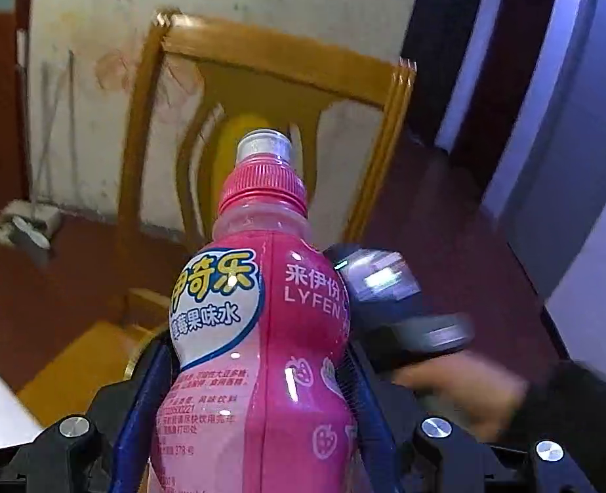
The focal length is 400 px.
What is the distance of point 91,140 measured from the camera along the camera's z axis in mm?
1358

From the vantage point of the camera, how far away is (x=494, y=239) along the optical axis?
2.46 meters

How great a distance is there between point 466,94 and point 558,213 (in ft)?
5.34

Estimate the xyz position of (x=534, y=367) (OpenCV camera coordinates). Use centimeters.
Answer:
(104.3, 52.7, 152.8)

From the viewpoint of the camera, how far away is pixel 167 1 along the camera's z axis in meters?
1.07

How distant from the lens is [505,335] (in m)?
1.66

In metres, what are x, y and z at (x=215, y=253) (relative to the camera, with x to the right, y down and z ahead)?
(-0.024, 0.002, 0.110)

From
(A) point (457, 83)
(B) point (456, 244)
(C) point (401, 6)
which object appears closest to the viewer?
(C) point (401, 6)

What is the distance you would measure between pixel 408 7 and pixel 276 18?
1.363 ft

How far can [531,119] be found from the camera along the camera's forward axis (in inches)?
89.50

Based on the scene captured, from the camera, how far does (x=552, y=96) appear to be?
2.08m

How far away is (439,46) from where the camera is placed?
306.5cm

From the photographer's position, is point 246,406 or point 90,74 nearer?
point 246,406

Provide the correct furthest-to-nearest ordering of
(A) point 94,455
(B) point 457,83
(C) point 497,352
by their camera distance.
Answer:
(B) point 457,83
(C) point 497,352
(A) point 94,455

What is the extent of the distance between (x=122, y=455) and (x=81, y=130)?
5.148ft

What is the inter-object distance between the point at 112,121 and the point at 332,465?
4.929 feet

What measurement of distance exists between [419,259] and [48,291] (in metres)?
1.67

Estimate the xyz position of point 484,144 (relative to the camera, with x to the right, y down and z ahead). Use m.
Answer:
(1.465, -0.793, 2.926)

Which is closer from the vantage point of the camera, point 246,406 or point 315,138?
point 246,406

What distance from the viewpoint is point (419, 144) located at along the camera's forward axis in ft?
11.95

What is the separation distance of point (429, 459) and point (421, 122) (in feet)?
12.30

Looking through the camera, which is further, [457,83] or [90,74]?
[457,83]

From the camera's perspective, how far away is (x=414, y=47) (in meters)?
3.10
